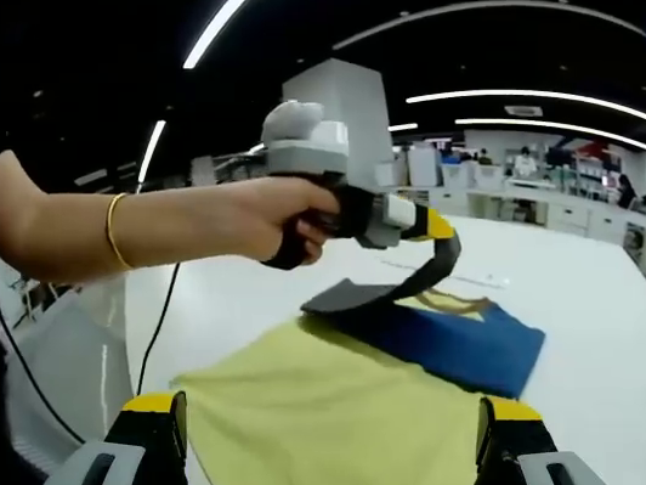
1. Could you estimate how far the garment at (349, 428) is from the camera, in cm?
18.6 centimeters
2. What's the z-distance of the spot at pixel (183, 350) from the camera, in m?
0.346 meters
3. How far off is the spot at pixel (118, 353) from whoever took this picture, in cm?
34.8 centimeters
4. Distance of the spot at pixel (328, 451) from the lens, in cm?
16.6 centimeters
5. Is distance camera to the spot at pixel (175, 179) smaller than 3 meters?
nope
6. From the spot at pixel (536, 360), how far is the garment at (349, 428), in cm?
23.4 centimeters
